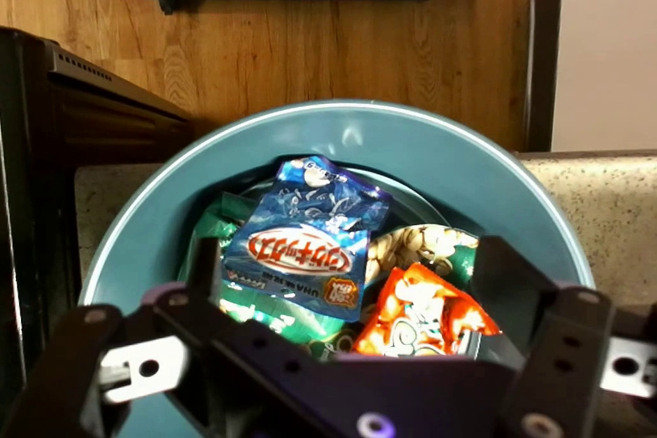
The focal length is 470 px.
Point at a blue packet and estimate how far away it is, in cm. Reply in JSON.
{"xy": [295, 255], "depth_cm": 29.1}
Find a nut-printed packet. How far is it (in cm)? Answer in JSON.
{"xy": [428, 317], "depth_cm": 30.6}
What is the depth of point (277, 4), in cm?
117.5
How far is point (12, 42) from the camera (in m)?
0.299
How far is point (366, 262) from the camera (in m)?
0.296
